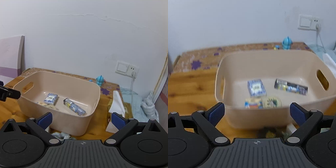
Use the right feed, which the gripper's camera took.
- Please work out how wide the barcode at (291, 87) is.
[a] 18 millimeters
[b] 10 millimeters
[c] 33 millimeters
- [c] 33 millimeters
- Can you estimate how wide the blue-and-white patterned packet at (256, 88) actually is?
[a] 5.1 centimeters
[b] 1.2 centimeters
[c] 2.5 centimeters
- [a] 5.1 centimeters
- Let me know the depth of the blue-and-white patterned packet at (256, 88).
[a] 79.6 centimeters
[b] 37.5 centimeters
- [b] 37.5 centimeters
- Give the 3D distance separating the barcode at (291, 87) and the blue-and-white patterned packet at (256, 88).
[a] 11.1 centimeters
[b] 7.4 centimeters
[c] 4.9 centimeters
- [a] 11.1 centimeters
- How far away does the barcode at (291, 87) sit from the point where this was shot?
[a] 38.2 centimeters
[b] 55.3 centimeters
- [a] 38.2 centimeters
